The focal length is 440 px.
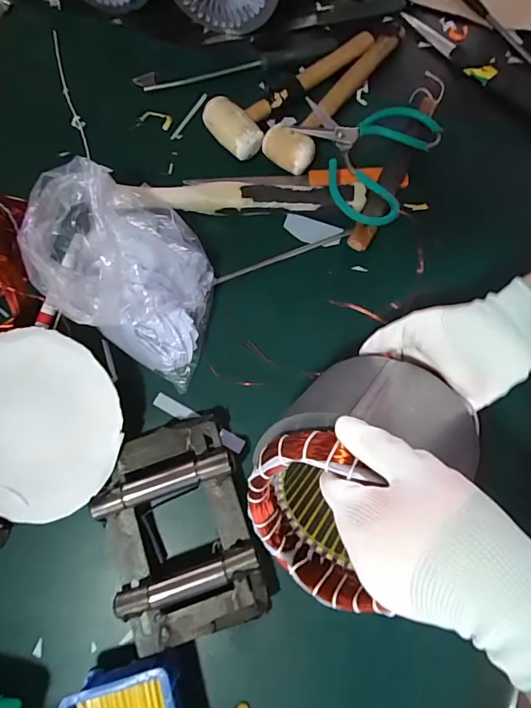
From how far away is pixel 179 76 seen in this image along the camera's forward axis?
58.5 centimetres

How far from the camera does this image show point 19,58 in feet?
1.954

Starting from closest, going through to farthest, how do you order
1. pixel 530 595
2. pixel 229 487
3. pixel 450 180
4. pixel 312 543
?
pixel 530 595 → pixel 312 543 → pixel 229 487 → pixel 450 180

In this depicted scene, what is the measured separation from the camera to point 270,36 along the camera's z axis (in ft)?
2.018

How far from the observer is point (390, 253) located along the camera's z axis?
1.679 feet

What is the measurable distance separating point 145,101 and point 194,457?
458 millimetres

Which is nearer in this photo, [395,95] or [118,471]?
[118,471]

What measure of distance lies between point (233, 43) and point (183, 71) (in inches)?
3.50

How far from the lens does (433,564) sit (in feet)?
0.734

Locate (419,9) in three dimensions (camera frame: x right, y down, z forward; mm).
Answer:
(213, -478, 609)

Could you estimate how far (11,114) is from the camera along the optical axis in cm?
56.9

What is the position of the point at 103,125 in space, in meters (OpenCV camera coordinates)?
(-0.209, -0.295, 0.567)

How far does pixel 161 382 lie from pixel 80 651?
0.279 meters

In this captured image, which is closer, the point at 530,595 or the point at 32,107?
the point at 530,595

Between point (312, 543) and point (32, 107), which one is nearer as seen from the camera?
point (312, 543)

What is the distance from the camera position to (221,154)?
0.541 m

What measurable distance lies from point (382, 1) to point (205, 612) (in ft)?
2.590

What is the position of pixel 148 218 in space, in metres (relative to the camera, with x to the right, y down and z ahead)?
(-0.129, -0.149, 0.484)

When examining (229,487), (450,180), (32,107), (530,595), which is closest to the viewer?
(530,595)

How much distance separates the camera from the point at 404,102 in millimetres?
576

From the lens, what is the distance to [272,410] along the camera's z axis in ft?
1.581

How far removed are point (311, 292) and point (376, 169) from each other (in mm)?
167

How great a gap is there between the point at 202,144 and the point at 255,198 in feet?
0.380
